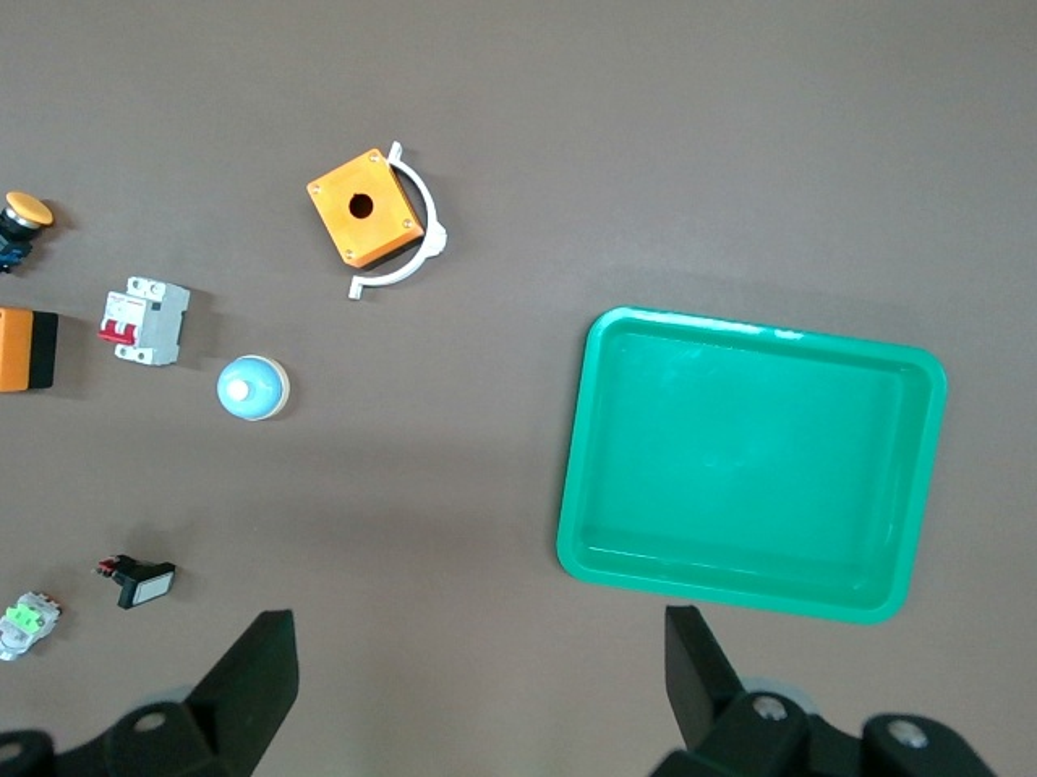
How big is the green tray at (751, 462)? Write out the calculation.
Actual span: about 32.5 cm
Edges: (573, 439), (926, 491)
Span in pixels = sqrt((926 - 573)^2 + (491 - 439)^2) = 357 px
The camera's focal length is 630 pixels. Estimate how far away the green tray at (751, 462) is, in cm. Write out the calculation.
Depth = focal length * actual span / span in pixels = 630 * 32.5 / 357 = 57.4 cm
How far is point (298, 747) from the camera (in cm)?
64.6
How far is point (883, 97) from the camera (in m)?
0.572
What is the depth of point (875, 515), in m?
0.597
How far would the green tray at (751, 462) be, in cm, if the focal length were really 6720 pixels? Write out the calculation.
Depth = focal length * actual span / span in pixels = 6720 * 32.5 / 357 = 611.8 cm
